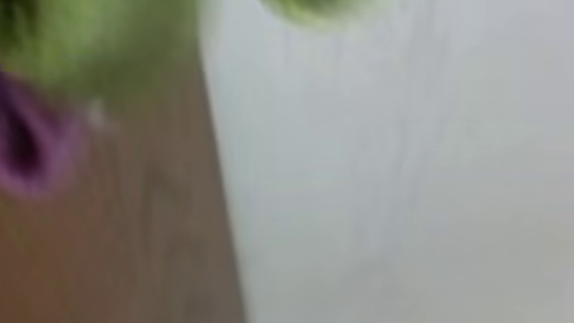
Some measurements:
| sensor-to-spot at pixel (118, 298) distance (millimetres) | 457 |
| camera range gap the spot at pixel (150, 215) over the spot at pixel (118, 137) (millimetres) | 76 |
| closer to camera (the spot at pixel (304, 317) vs the spot at pixel (525, 207)) | spot at pixel (525, 207) |
| the spot at pixel (533, 96) depth (millimetres) | 504 |
| the spot at pixel (53, 252) camera distance (millimetres) | 358 |
| dist the spot at pixel (304, 317) to the spot at pixel (525, 207) (millimetres) | 341 |
